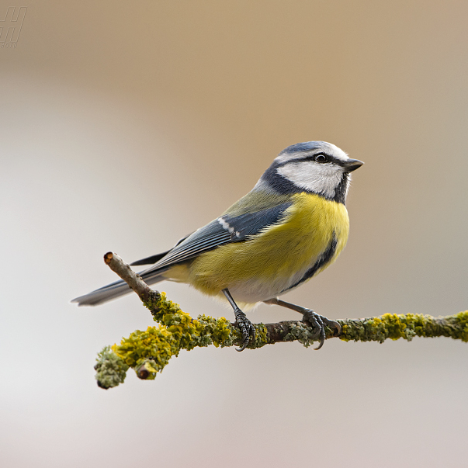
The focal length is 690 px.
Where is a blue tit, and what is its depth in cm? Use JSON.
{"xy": [263, 239], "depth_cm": 22.4}
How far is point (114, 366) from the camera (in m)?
0.142
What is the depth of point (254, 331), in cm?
19.4
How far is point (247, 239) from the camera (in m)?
0.227
